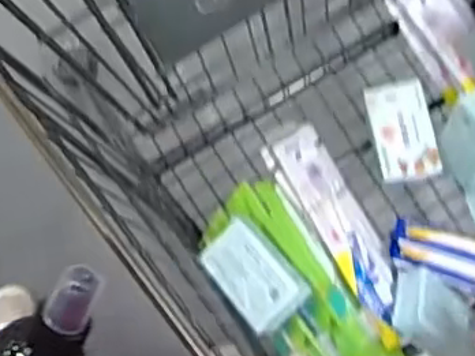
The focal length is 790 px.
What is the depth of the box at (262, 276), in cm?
76.4
